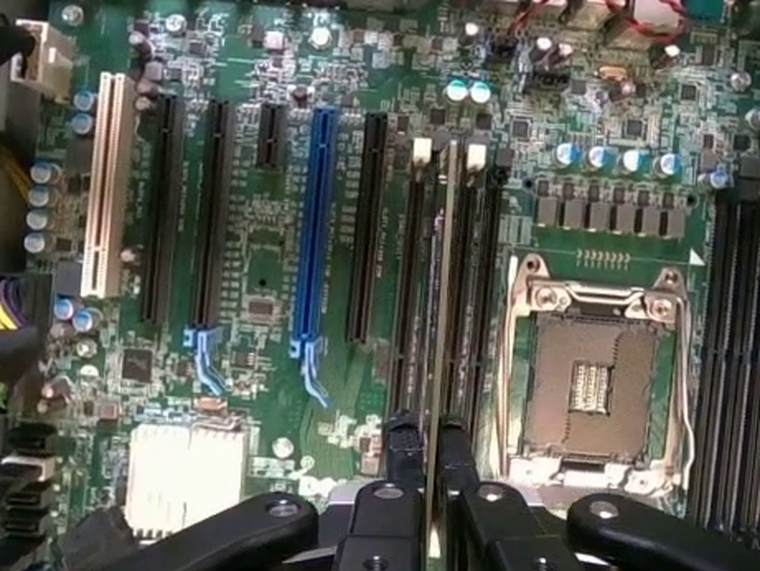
Query: Does the empty CPU socket surpass 3 cm in width? Return a boolean.
Result: true
